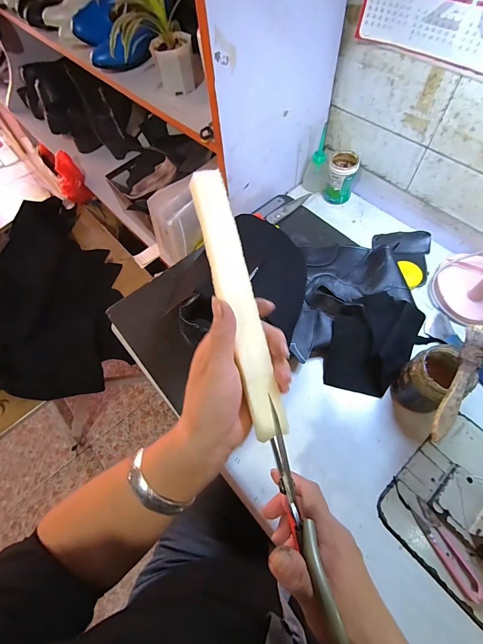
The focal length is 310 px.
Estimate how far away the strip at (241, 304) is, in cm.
24.8
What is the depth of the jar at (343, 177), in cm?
58.0
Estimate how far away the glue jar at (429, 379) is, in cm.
38.8
